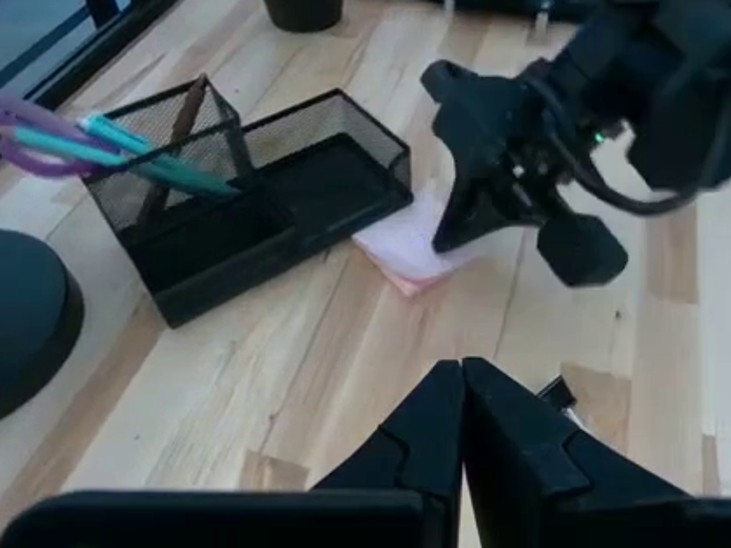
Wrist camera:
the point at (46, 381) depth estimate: 371 millimetres
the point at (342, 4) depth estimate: 635 millimetres
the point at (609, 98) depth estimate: 291 millimetres
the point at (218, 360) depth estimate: 379 millimetres
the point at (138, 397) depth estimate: 364 millimetres
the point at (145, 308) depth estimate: 407 millimetres
